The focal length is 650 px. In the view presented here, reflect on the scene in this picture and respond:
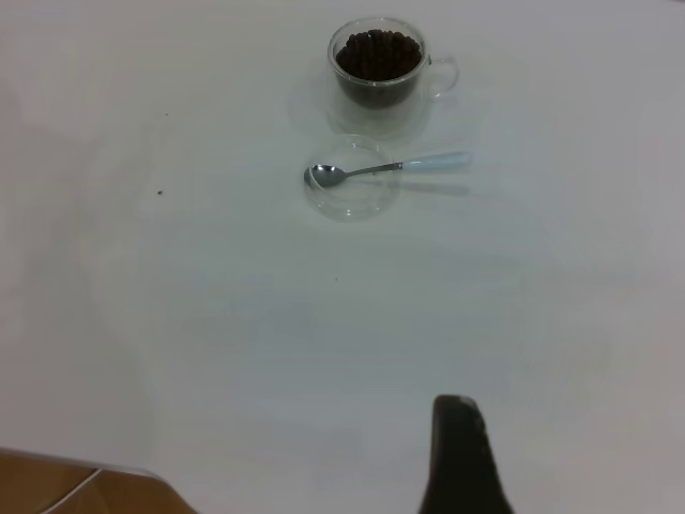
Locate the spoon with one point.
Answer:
(392,167)

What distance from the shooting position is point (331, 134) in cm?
62.5

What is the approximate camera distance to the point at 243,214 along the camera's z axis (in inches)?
22.83

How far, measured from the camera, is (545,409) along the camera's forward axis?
476 millimetres

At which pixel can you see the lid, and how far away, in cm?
(354, 192), 58.7 cm

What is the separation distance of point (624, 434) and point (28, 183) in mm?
546

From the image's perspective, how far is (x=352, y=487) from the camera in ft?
1.488

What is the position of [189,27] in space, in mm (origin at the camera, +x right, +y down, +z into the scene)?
(-160, -258, 717)

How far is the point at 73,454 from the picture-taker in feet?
1.558

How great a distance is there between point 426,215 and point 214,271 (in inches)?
7.46

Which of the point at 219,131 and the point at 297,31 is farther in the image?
the point at 297,31

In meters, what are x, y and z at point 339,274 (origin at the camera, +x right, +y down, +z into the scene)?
(0.003, 0.010, 0.543)

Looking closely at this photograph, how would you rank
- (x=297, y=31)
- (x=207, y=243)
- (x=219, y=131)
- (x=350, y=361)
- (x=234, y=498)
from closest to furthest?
1. (x=234, y=498)
2. (x=350, y=361)
3. (x=207, y=243)
4. (x=219, y=131)
5. (x=297, y=31)

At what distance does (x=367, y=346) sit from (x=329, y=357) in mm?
31

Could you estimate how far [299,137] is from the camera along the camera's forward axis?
625 mm

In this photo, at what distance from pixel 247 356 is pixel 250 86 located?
0.298 meters

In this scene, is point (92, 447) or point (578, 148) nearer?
point (92, 447)

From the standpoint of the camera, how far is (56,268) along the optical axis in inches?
21.99

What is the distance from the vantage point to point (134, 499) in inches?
18.51
